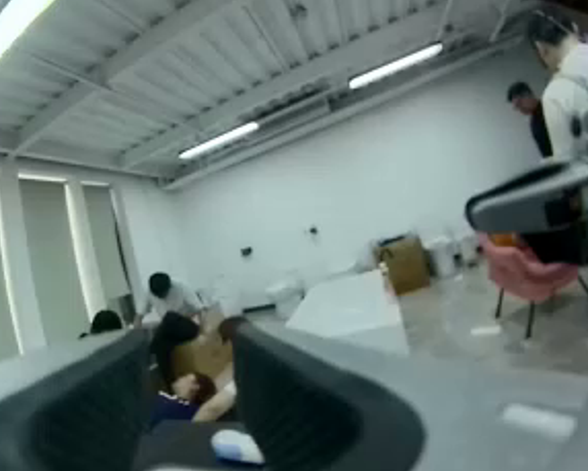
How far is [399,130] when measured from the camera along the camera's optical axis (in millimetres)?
4619

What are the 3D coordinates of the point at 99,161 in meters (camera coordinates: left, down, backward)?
(2.427, -0.900, -3.323)

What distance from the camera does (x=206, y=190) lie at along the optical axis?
5.05 metres

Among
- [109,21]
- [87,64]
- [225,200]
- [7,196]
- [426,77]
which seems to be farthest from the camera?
[225,200]

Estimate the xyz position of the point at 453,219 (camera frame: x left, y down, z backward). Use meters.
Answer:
(-2.326, -0.175, -4.657)

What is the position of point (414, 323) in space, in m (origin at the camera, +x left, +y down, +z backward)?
(-1.203, 0.878, -3.230)

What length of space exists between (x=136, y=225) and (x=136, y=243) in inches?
11.34

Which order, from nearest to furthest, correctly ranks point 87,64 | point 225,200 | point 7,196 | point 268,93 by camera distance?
point 87,64, point 7,196, point 268,93, point 225,200

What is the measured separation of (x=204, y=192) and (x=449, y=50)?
430.5 cm

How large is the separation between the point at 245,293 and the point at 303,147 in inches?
98.93

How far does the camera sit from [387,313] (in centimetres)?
193.5

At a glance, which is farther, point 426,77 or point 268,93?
point 426,77

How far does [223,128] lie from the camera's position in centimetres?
400.4

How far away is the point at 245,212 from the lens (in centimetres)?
501.9

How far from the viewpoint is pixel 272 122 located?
433.3cm

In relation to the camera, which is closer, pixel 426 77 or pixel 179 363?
pixel 179 363

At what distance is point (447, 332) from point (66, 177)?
4352 millimetres

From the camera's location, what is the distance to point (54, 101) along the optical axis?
6.513ft

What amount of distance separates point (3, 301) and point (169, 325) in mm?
1672

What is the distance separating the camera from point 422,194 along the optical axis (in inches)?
184.39

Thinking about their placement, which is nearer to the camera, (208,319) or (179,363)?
(179,363)

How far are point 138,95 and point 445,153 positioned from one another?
424.1cm

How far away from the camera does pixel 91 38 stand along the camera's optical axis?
1556 mm
